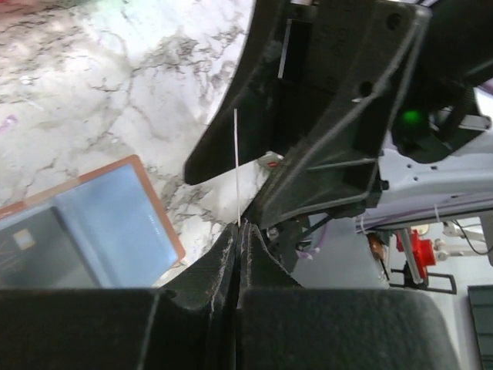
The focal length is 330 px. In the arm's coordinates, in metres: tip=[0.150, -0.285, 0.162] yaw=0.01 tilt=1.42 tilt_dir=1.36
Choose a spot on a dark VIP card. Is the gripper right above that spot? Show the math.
Dark VIP card: at (27, 256)
Where the gripper would land: (69, 268)
Error right in the image: about -0.028 m
Error up in the image: about 0.003 m
Image right, in the arm's axes = (cos(yaw), sin(yaw)) = (cos(0.01), sin(0.01)) = (1.000, 0.010)
Image up, in the arm's axes = (-sin(yaw), cos(yaw)) = (-0.010, 1.000)
Move = error right * image right + error up * image up = -0.028 * (1.000, 0.010) + 0.003 * (-0.010, 1.000) = (-0.028, 0.003) m
New position = tip + move = (0.150, -0.285) + (-0.028, 0.003) = (0.122, -0.282) m
Distance to move = sqrt((-0.028)^2 + 0.003^2) = 0.028 m
Lined up (within 0.02 m)? 0.028 >= 0.02, so no
